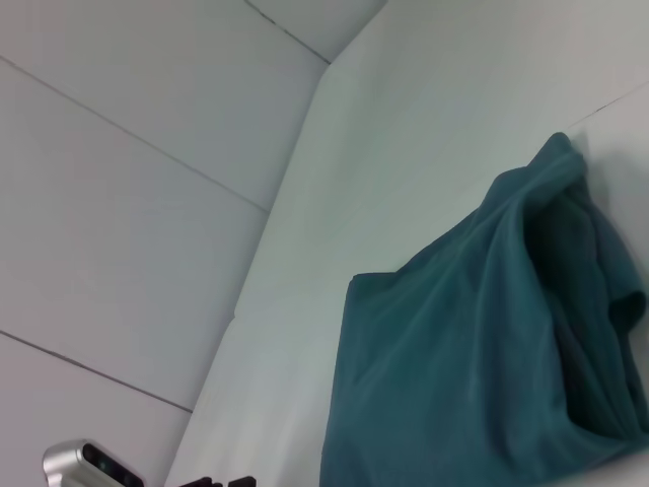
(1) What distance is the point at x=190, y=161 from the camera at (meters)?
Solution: Roughly 1.072 meters
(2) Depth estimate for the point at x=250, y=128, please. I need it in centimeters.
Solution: Roughly 115.6 centimeters
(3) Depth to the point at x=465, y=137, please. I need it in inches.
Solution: Roughly 23.8 inches
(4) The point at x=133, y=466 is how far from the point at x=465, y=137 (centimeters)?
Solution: Roughly 66.5 centimeters
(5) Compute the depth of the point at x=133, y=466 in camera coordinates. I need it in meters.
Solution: Roughly 0.898 meters
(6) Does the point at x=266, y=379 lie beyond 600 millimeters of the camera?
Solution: Yes
